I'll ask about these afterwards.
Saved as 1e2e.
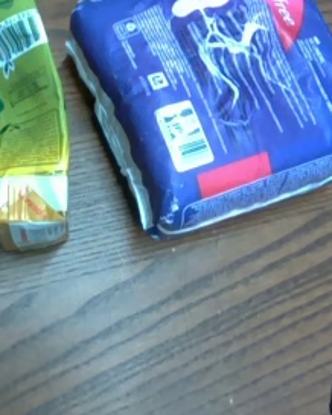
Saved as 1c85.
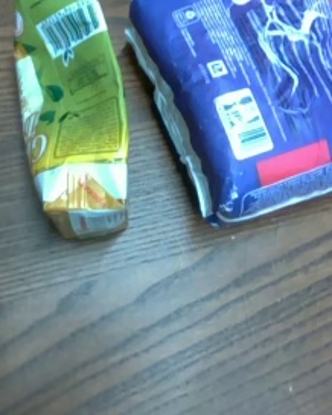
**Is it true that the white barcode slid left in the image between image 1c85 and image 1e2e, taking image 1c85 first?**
yes

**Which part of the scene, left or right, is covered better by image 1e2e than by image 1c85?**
right

